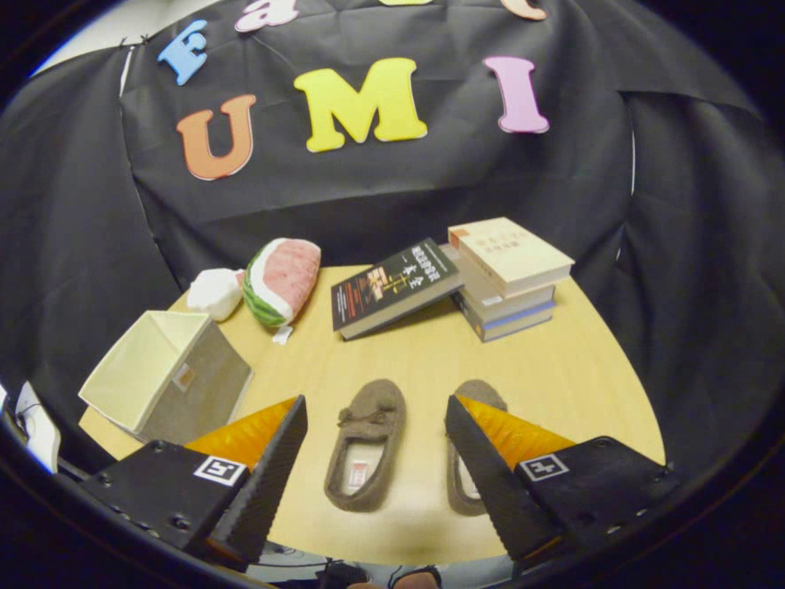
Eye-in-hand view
How long is it, the dark book? Answer in a sentence.
Taking its longest dimension, the dark book measures about 26.5 centimeters.
Range to the watermelon-slice cushion? Answer in a sentence.
In camera coordinates, the watermelon-slice cushion has a depth of 58.9 centimeters.
Estimate, in the real 3D scene, the distance from the wooden table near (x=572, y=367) to the dark book near (x=394, y=286). Answer in a sentence.
Going straight from the wooden table to the dark book covers 37.2 centimeters.
Could you work out the distance between the storage box near (x=168, y=375) and the watermelon-slice cushion near (x=282, y=279)? Answer in a sentence.
The estimated distance from the watermelon-slice cushion to the storage box is 35.1 centimeters.
So which is further, the dark book or the storage box? Answer in a sentence.
Between the dark book and the storage box, the object deeper in the scene is the dark book.
